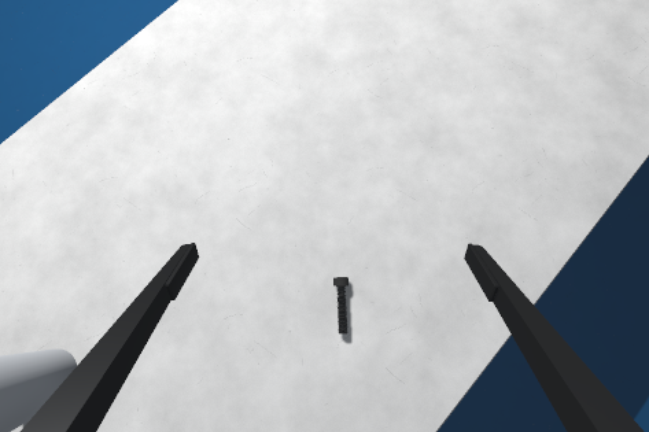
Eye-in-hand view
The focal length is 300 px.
[request] How far to go forward till I'm level with the cup in centimeters? A rough figure will do.
[reply] 6
[request] Compared with the jaws, is the bolt on the left or the right?
[reply] right
[request] Along the direction of approach, how far does the point at 334,124 lie ahead of the tips in centimeters? A rough figure will do.
[reply] 29
[request] Am I to the right of the cup, meaning I should slide left?
[reply] yes
[request] From the tips of the fingers, how far forward along the approach axis is the bolt in centimeters? A rough figure will do.
[reply] 14
